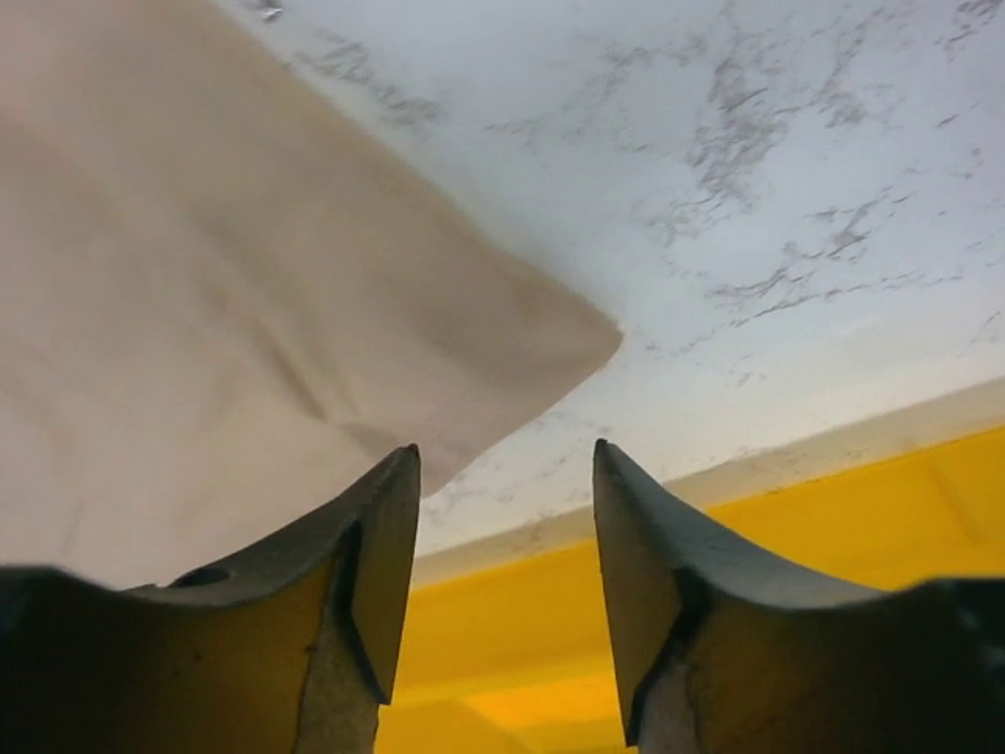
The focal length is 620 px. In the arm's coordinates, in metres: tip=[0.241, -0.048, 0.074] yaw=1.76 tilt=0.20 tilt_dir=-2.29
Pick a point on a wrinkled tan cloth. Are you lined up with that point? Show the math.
Wrinkled tan cloth: pixel (245, 307)
Spot straight below the gripper: (530, 305)
Gap right in the picture ≈ -0.097 m
Gap up in the picture ≈ -0.006 m
Picture right, in the arm's axes = (cos(yaw), sin(yaw)) = (cos(1.76), sin(1.76)) = (-0.188, 0.982)
Picture up, in the arm's axes = (-sin(yaw), cos(yaw)) = (-0.982, -0.188)
Move = gap right × picture right + gap up × picture up = -0.097 × (-0.188, 0.982) + (-0.006) × (-0.982, -0.188) = (0.024, -0.094) m
Goal = tip + move = (0.241, -0.048) + (0.024, -0.094) = (0.265, -0.142) m
Length of the move = √(0.024² + (-0.094)²) = 0.097 m
Lined up (within 0.02 m)? 0.097 ≥ 0.02, so no
